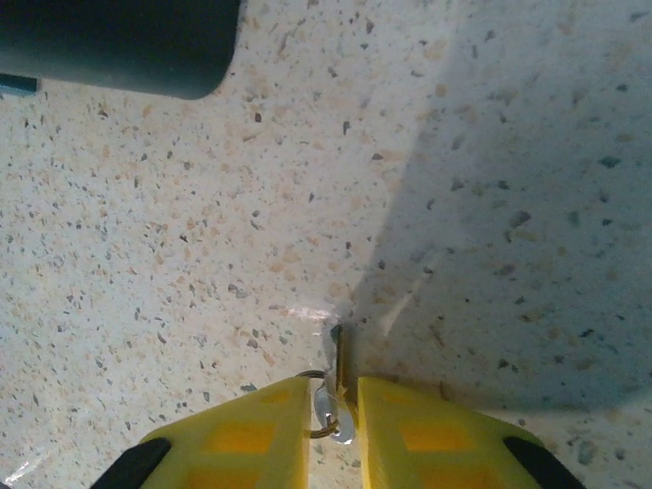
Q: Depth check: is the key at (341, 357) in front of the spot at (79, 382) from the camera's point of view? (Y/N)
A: Y.
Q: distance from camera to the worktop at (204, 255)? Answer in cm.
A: The worktop at (204, 255) sits about 10.8 cm away.
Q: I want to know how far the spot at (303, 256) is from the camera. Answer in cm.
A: It's roughly 9.3 cm from the lens.
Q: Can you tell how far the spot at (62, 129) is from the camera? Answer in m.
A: I'd estimate 0.123 m.
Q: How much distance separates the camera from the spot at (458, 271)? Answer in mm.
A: Roughly 78 mm.
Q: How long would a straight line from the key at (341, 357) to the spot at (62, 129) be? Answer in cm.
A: I get 11.0 cm.
